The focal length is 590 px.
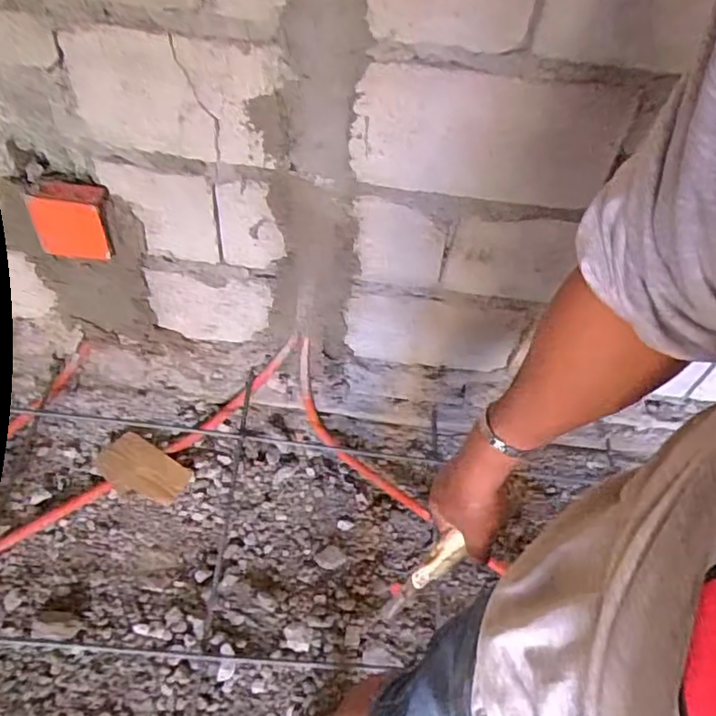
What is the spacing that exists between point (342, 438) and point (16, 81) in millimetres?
866

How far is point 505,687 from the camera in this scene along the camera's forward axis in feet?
1.281

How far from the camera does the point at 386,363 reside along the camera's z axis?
130.3 cm

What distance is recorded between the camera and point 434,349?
126.8 centimetres

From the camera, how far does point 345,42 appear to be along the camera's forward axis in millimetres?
790

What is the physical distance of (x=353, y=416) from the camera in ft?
4.304

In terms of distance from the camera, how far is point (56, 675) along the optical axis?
1006 mm

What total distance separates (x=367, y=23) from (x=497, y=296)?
550mm

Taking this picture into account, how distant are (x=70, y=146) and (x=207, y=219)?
24.4cm

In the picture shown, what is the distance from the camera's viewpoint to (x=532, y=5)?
0.728 m

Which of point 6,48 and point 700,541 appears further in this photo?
point 6,48

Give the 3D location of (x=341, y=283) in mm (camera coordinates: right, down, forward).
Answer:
(-33, -143, 1146)

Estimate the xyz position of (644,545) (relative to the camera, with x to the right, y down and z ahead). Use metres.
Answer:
(0.142, 0.093, 0.293)

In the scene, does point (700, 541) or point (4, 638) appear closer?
point (700, 541)

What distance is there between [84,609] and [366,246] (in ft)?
2.711

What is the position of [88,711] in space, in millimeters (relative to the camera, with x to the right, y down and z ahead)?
(-442, 582, 976)

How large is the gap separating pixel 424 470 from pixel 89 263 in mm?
798

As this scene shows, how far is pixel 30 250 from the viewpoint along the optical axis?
1.145 meters

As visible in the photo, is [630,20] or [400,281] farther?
[400,281]

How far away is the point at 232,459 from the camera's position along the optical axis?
1247mm

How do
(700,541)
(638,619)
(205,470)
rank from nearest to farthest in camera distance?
(700,541) → (638,619) → (205,470)

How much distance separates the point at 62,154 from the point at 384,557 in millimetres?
952

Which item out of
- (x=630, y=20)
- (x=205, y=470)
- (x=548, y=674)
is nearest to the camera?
(x=548, y=674)
